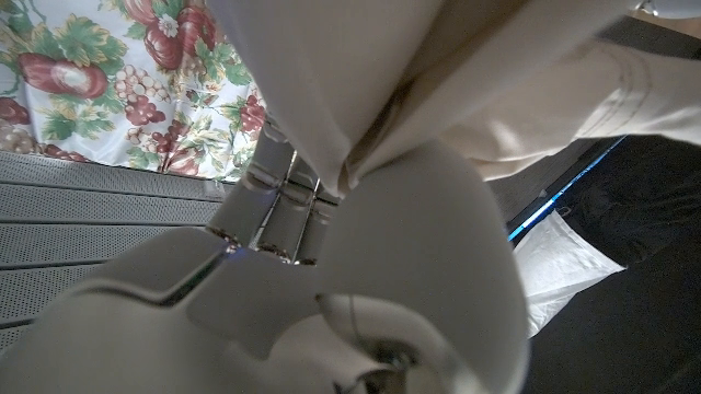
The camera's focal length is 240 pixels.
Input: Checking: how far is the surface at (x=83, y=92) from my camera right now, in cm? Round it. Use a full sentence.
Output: Looking through the camera, the surface at (x=83, y=92) is about 40 centimeters away.
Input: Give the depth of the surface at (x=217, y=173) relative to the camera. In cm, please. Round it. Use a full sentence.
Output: The surface at (x=217, y=173) appears at a camera distance of 63 centimeters.
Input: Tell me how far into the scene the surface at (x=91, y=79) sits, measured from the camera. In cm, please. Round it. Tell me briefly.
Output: The surface at (x=91, y=79) is at a depth of 40 centimeters.
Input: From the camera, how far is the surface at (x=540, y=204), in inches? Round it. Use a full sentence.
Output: Seen from the camera, the surface at (x=540, y=204) lies at a depth of 55 inches.
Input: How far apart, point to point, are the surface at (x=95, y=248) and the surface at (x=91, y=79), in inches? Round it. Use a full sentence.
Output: The vector from the surface at (x=95, y=248) to the surface at (x=91, y=79) has a length of 20 inches.
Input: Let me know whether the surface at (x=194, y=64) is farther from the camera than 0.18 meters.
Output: Yes.
